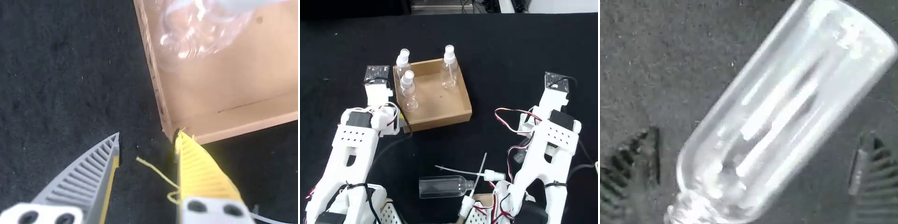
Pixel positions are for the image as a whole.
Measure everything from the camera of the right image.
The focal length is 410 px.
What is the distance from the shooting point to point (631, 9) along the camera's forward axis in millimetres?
166

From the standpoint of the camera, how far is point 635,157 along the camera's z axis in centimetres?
11.3

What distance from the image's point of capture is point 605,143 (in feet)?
0.59

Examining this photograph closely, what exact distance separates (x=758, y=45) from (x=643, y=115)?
5.9 centimetres

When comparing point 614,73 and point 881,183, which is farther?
point 614,73

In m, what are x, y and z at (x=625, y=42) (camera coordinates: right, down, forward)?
(-0.052, -0.029, 0.170)

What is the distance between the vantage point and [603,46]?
169mm

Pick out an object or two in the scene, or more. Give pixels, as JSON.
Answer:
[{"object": "uncapped bottle", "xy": [784, 119]}]

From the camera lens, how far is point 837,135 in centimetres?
19.2

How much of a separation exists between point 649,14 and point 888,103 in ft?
0.36

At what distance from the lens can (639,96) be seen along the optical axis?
0.18m

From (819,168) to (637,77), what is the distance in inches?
3.60

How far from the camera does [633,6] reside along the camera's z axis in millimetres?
166

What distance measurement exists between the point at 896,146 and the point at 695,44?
0.10 metres

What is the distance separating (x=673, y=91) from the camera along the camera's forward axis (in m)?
0.18

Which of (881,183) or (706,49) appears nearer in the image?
(881,183)

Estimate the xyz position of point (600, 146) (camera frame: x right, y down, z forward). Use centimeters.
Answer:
(-6.7, 1.6, 18.1)
